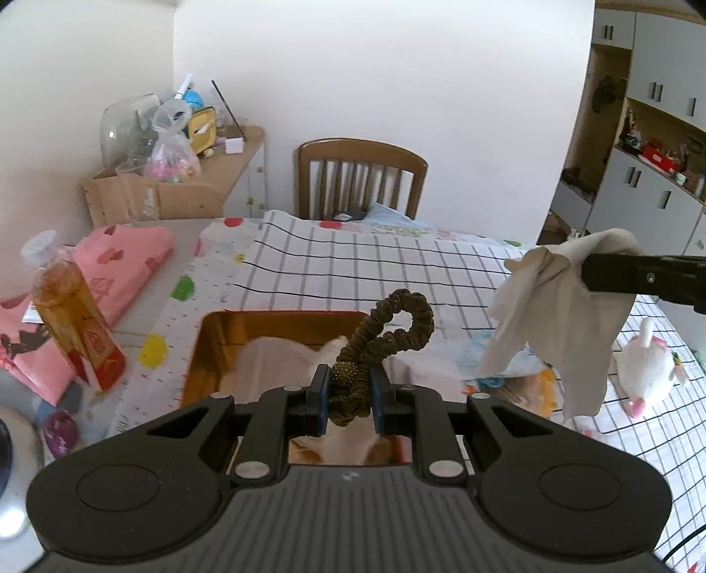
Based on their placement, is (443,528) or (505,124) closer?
(443,528)

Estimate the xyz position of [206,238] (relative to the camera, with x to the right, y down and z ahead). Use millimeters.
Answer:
(-244, -94, 523)

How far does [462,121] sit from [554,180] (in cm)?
55.1

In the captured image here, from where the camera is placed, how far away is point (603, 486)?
1.67 inches

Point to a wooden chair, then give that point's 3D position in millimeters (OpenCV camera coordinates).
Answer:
(360, 179), at (39, -422, 1169)

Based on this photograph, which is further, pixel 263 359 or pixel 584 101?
pixel 584 101

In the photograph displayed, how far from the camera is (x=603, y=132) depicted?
2.043 metres

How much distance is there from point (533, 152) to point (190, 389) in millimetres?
1458

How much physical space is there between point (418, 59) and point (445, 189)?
0.539 meters

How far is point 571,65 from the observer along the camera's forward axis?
0.885 m

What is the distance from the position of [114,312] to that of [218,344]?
0.186 metres

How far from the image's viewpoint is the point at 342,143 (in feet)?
3.430

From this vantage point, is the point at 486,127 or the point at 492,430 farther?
the point at 486,127

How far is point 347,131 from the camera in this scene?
110.0 centimetres

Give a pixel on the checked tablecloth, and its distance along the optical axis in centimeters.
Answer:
(397, 269), 52.7 centimeters

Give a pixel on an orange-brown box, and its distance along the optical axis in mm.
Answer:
(212, 348), 341 mm

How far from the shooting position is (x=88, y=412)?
10.64 inches

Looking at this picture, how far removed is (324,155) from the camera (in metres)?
1.076

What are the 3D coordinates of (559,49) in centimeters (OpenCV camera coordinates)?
(84.6, -98.8, 84.7)

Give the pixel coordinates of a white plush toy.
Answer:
(647, 366)

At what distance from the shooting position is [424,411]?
0.285 feet

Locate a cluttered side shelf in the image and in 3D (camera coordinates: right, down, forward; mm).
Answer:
(177, 168), at (-382, -279, 625)

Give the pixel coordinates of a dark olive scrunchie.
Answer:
[388, 329]
